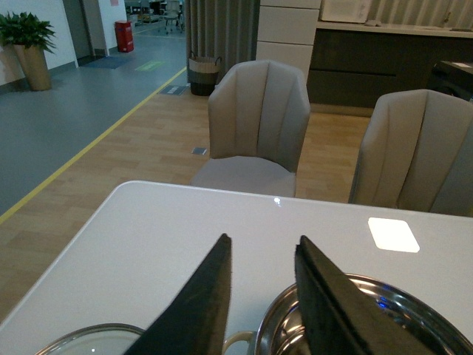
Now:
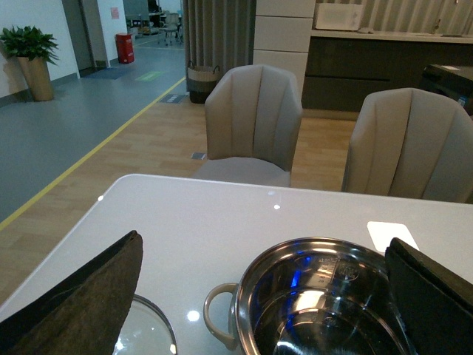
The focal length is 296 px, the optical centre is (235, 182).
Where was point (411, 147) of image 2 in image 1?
[423, 152]
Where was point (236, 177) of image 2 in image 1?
[240, 178]
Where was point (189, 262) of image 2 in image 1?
hidden
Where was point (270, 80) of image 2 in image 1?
[276, 77]
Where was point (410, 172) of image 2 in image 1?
[421, 178]
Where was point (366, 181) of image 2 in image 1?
[376, 186]
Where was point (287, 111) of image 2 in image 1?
[294, 110]
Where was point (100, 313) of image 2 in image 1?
on the gripper
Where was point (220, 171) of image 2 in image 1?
[223, 171]
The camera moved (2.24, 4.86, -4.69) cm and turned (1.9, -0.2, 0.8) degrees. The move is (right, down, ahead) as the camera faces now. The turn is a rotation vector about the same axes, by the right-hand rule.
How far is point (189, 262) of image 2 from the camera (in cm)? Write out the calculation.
In image 1: hidden, so can't triangulate
Estimated depth ≈ 57.4 cm
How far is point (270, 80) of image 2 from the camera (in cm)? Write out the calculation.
In image 1: (276, 77)
Lens distortion: small
Corrected for the turn = (276, 77) rotated by (-1.9, 0.2, -0.8) degrees = (275, 87)
Parallax in y = 87 − 80 = 7 px, too small to triangulate
Estimated depth ≈ 139.4 cm
